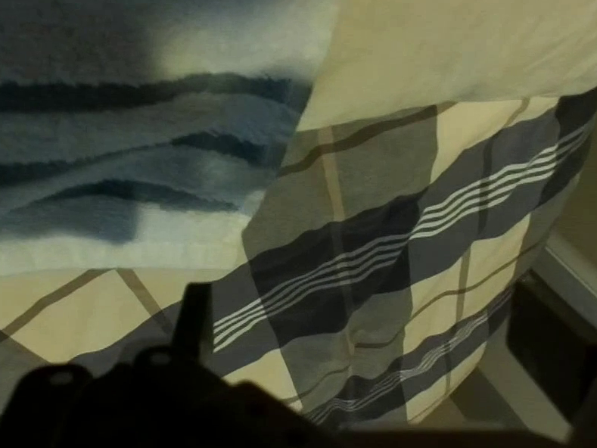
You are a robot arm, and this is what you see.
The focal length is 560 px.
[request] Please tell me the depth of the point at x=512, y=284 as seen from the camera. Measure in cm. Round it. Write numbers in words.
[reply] Seventy-five centimetres
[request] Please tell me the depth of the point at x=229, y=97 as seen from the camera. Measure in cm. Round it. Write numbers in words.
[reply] Seventeen centimetres
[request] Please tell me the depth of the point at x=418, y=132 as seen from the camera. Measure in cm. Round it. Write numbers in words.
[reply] Forty centimetres
